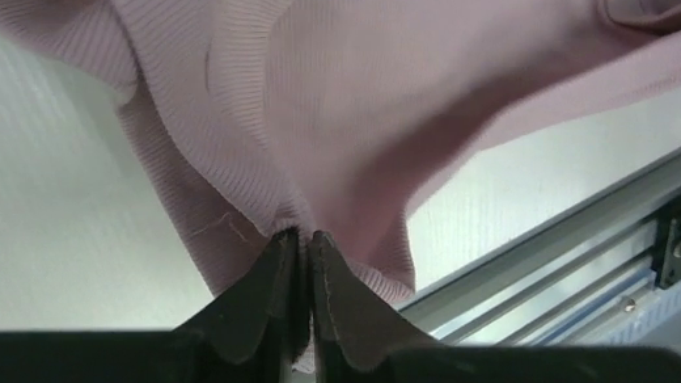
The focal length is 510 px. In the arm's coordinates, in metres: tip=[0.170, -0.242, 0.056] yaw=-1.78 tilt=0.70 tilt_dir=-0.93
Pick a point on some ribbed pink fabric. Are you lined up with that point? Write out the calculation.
Ribbed pink fabric: at (396, 32)
Spot straight below the gripper: (242, 191)
Offset right in the image: about 0.057 m
Offset up in the image: about 0.054 m
Image right, in the arm's axes = (cos(yaw), sin(yaw)) = (cos(-1.78), sin(-1.78)) = (-0.208, -0.978)
Image up, in the arm's axes = (-sin(yaw), cos(yaw)) = (0.978, -0.208)
Move = offset right * image right + offset up * image up = 0.057 * (-0.208, -0.978) + 0.054 * (0.978, -0.208) = (0.041, -0.067) m
Goal = tip + move = (0.170, -0.242) + (0.041, -0.067) = (0.211, -0.309) m
Length of the move = sqrt(0.041^2 + (-0.067)^2) = 0.079 m
Lined up (within 0.02 m)? 0.079 >= 0.02, so no
